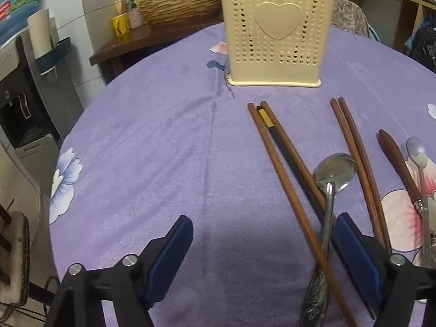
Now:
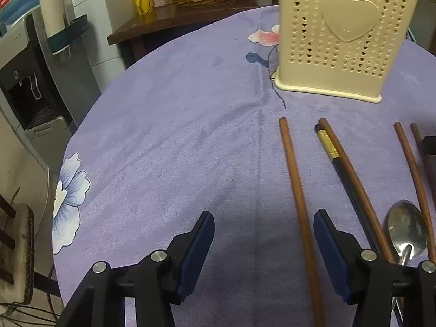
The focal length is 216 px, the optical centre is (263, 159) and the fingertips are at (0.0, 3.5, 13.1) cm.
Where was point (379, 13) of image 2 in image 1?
[302, 12]
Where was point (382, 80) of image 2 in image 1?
[317, 67]
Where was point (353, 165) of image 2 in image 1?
[287, 131]
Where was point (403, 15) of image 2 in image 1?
[324, 10]
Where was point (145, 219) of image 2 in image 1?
[125, 183]
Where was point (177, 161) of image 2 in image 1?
[150, 141]
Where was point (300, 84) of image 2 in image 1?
[247, 79]
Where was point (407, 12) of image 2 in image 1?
[327, 6]
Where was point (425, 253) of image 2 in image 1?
[360, 196]
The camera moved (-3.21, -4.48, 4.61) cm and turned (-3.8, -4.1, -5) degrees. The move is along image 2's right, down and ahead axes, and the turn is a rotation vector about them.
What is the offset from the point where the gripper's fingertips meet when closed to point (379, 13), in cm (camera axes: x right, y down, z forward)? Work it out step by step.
Same point in image 1: (302, 12)
Lens distortion: too large to triangulate
Depth by eye ≈ 14.5 cm
Right of the camera ≈ 10.7 cm
Down from the camera ≈ -13.5 cm
From the fingertips = (right, down, depth) - fingertips = (10.7, -13.5, 14.5) - (0.0, 3.5, 13.1) = (10.7, -17.0, 1.4) cm
Between the fingers? no
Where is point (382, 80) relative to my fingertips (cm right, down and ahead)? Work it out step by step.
Same point in image 1: (317, 67)
Lens distortion: too large to triangulate
Depth by eye ≈ 20.8 cm
Right of the camera ≈ 13.6 cm
Down from the camera ≈ -8.9 cm
From the fingertips = (right, down, depth) - fingertips = (13.6, -8.9, 20.8) - (0.0, 3.5, 13.1) = (13.6, -12.4, 7.7) cm
Between the fingers? no
